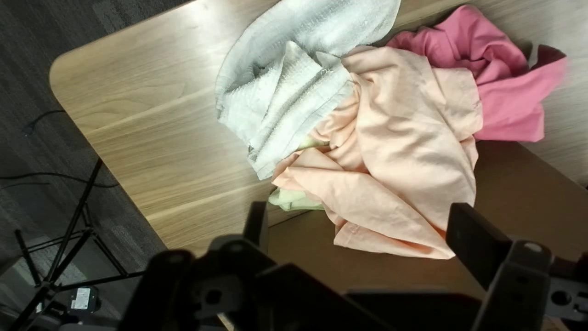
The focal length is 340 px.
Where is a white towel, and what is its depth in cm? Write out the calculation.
Location: (285, 78)
Endpoints: (257, 19), (341, 101)
Size in pixels = sqrt((341 - 257)^2 + (101 - 19)^2) = 117 px
Physical size: about 15.2 cm
Depth = focal length * physical size / size in pixels = 340 * 15.2 / 117 = 44.2 cm
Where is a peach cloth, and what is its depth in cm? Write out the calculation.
Location: (388, 175)
Endpoints: (355, 248), (415, 54)
Size in pixels = sqrt((415 - 355)^2 + (248 - 54)^2) = 203 px
Physical size: about 26.2 cm
Depth = focal length * physical size / size in pixels = 340 * 26.2 / 203 = 43.9 cm
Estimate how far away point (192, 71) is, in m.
0.468
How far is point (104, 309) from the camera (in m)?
1.792
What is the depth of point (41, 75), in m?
1.165
